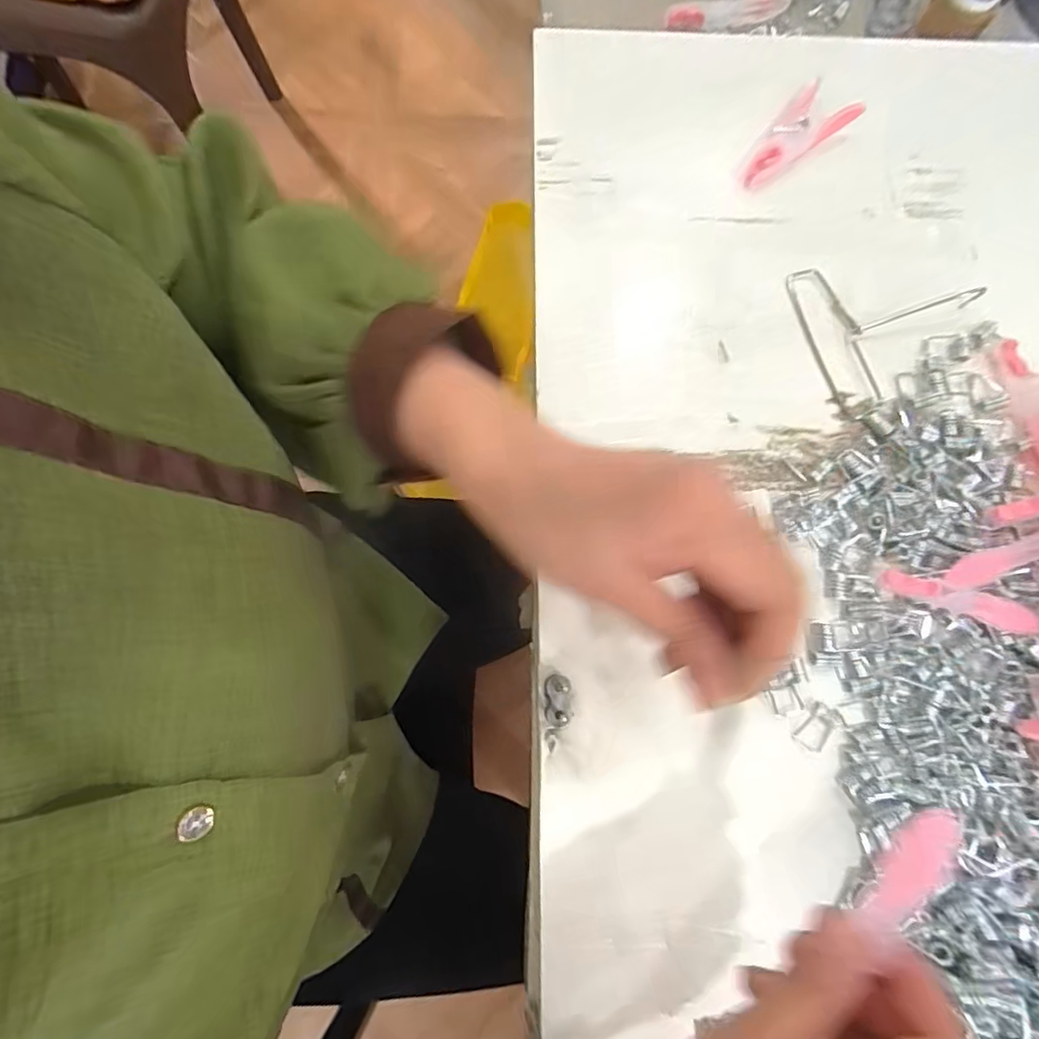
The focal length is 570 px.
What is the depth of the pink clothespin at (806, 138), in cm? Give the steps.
Opposite edges: (748, 191), (856, 102)
Physical size ≈ 8.0 cm
Apparent size = √((856 - 748)² + (191 - 102)²) = 140 px
Depth = focal length · physical size / apparent size = 570 · 8.0 / 140 = 32.6 cm
